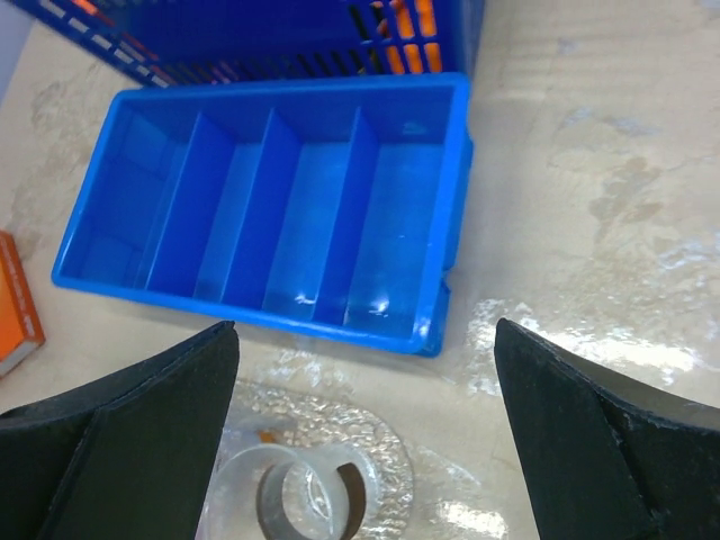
Depth-wise, the point at [53, 116] or the point at [432, 479]: which comes first?

The point at [432, 479] sits closer.

How far is the point at [53, 116] to the point at [662, 324]? Report lengths in cm.

It comes to 74.3cm.

What's farther from the viewpoint: the point at [197, 296] or the point at [492, 305]?

The point at [197, 296], it's more distant.

In this picture, how far from the camera is the point at [662, 324]? Report lengths in cm.

Somewhere near 30.2cm.

How long would a straight line from the point at [197, 296] to the point at [565, 390] be? Report lengths in cm.

About 39.6cm apart.

What's the depth of the point at [565, 390] in this frame? Report lengths in cm.

Around 9.5cm.

